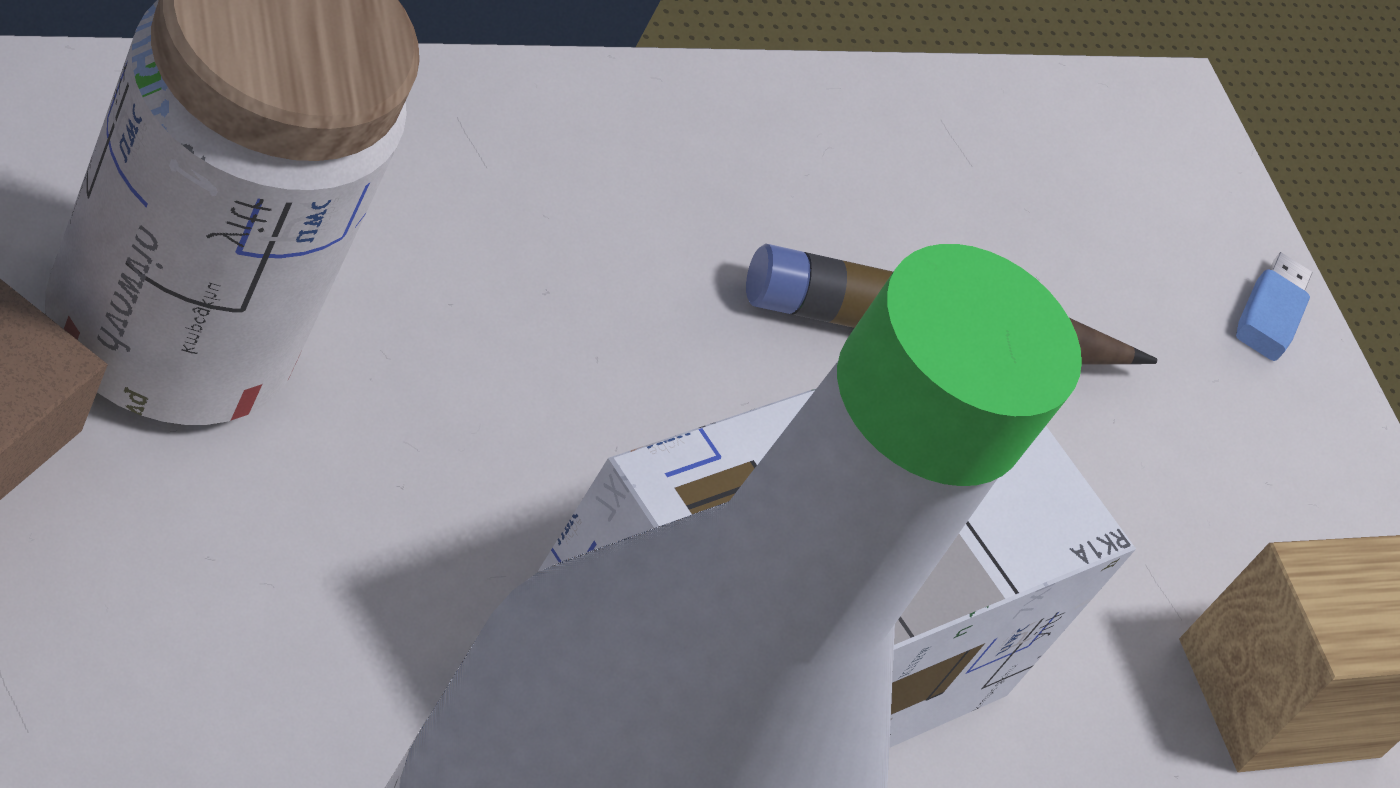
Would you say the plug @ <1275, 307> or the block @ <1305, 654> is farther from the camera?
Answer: The plug is more distant.
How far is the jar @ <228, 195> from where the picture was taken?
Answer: Depth: 657 mm.
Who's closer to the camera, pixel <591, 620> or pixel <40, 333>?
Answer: Pixel <591, 620>, by the look of it.
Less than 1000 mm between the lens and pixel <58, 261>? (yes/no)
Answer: Yes.
